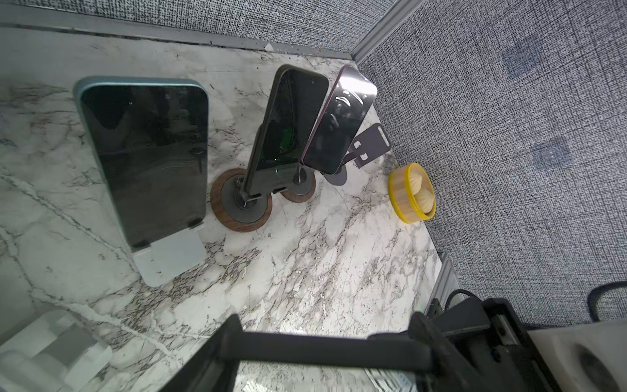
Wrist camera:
Which object would measure longer with a ruler, the dark phone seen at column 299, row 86 or the dark bar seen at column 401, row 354?
the dark phone

Image-space vertical direction needed to move the dark bar onto the dark phone: up or down?
up

To reach where the dark phone sits, must the dark bar move closer to the camera or farther from the camera?
farther

Compared to the dark phone, is the white stand seen at column 173, row 255 down or up on screen?
down

Compared with the dark bar, is the white stand seen at column 173, row 255 on the right or the left in the picture?
left

To end up at the white stand seen at column 173, row 255, should the dark phone be nudged left or right?
left

